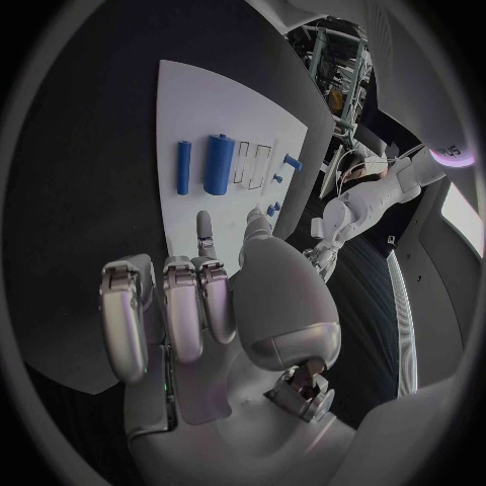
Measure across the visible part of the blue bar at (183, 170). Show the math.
Actual size ≈ 5.2 cm
Edges: (183, 194), (184, 141)
Size in pixels = √((184 - 183)² + (194 - 141)²) = 53 px
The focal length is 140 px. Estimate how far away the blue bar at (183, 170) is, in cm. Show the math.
Depth = focal length · actual size / size in pixels = 140 · 5.2 / 53 = 13.7 cm
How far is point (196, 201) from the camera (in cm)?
19.0
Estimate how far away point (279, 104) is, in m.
0.204
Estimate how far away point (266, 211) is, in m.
0.363
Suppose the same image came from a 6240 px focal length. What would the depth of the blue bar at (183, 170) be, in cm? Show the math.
Depth = focal length · actual size / size in pixels = 6240 · 5.2 / 53 = 612.2 cm
